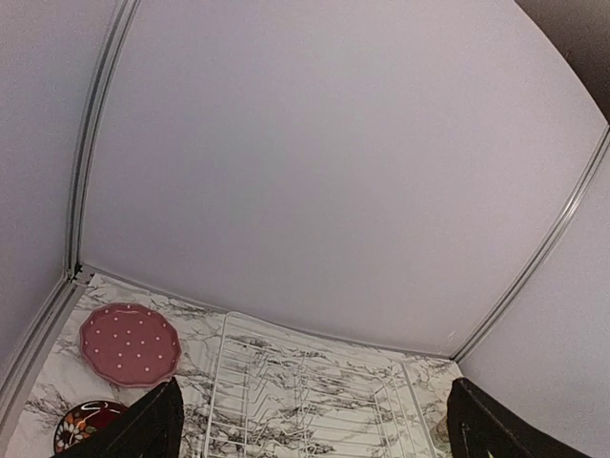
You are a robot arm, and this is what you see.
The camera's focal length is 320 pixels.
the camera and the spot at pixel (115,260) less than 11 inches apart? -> No.
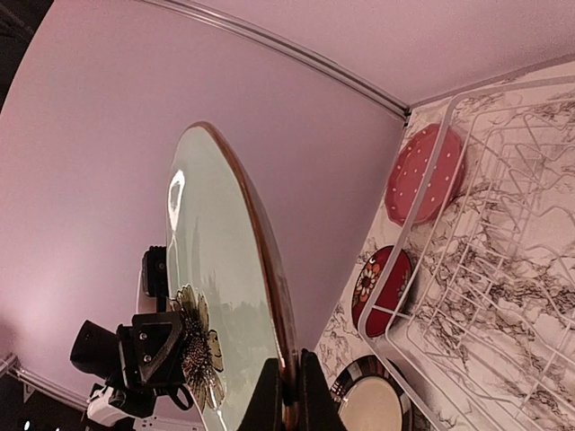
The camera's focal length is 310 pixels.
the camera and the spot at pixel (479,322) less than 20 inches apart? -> Yes.
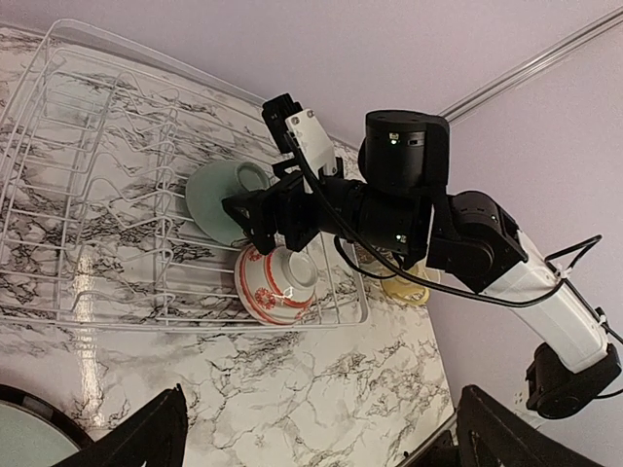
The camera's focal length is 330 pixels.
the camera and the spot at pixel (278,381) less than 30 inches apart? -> Yes.
